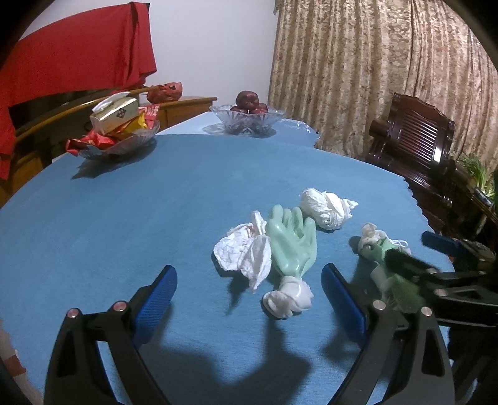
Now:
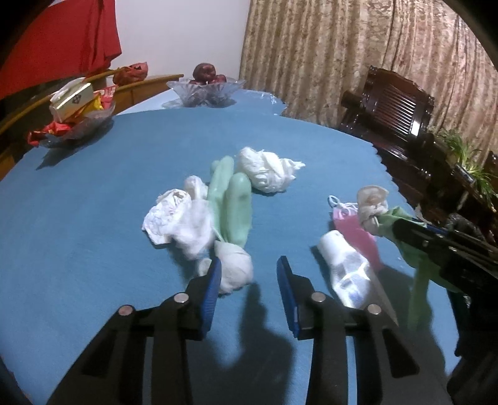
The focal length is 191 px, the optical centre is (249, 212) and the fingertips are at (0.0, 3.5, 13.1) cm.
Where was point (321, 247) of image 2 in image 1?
[374, 277]
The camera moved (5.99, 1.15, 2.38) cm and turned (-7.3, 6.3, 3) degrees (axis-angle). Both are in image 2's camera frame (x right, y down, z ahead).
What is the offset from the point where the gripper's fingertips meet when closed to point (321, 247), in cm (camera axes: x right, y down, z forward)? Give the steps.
Same point in image 1: (374, 277)
Lens distortion: too large to triangulate
Depth by eye: about 17.5 cm
Right of the camera: about 7.0 cm
Down from the camera: about 3.4 cm
Offset = (right, down, depth) - fingertips = (7.0, 3.4, 17.5) - (0.0, 3.5, 13.1) = (7.0, -0.1, 4.4) cm
Between the fingers? no
